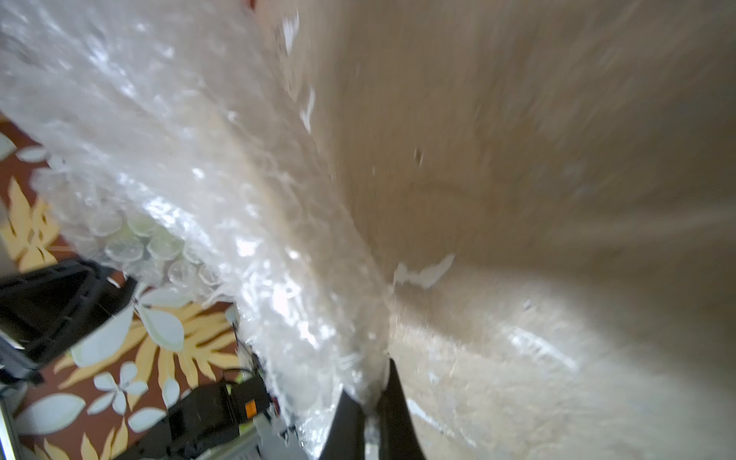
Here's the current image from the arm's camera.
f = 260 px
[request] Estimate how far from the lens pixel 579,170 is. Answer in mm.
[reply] 92 mm.
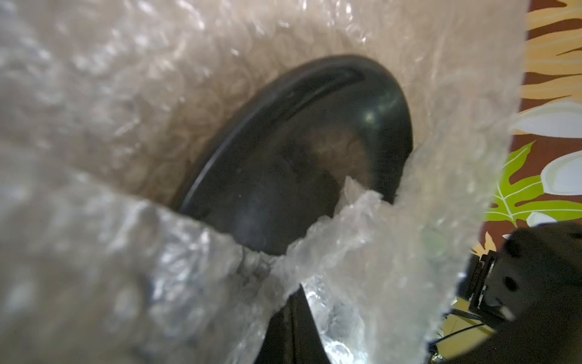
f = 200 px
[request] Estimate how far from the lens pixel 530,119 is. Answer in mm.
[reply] 389 mm.
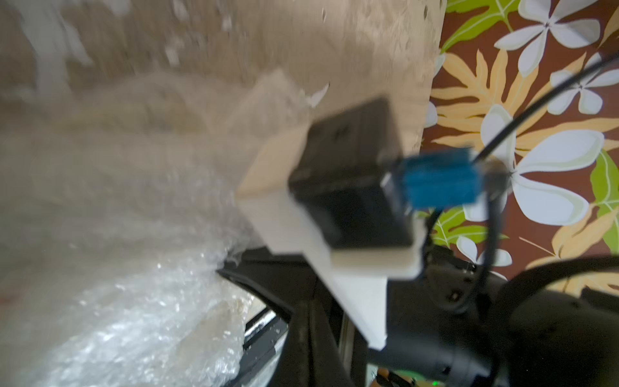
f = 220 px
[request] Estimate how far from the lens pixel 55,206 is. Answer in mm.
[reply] 95 mm.
